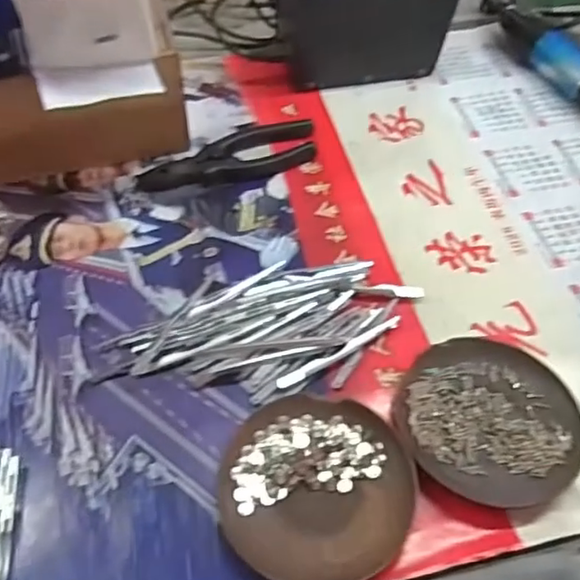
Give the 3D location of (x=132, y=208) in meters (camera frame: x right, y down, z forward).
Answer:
(-0.133, -0.069, 0.508)

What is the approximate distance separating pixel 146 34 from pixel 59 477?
319 millimetres

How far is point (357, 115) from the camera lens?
592 mm

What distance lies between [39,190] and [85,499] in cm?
28.3

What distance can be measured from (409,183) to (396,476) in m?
0.277

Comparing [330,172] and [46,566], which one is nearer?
[46,566]

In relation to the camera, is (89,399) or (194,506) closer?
(194,506)

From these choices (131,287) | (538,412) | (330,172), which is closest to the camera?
(538,412)

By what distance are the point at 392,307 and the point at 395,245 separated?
7.0 centimetres

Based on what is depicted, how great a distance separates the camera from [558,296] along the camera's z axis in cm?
46.1

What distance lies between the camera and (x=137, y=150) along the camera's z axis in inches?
22.29

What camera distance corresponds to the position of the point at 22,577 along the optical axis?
0.329 m

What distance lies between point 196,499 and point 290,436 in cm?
6.8

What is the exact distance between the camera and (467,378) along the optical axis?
40.5 centimetres

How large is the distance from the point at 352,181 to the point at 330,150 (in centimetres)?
4.4

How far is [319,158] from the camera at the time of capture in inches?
21.67

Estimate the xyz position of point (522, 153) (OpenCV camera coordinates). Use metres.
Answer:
(0.220, -0.129, 0.567)

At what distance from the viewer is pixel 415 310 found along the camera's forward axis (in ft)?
1.465

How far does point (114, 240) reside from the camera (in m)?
0.483

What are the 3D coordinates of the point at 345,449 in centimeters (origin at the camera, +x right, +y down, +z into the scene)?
(3.4, 9.9, 36.9)

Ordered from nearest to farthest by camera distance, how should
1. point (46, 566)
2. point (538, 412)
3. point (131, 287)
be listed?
point (46, 566) → point (538, 412) → point (131, 287)

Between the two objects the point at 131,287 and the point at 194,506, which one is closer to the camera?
the point at 194,506

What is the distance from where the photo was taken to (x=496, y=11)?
692 millimetres
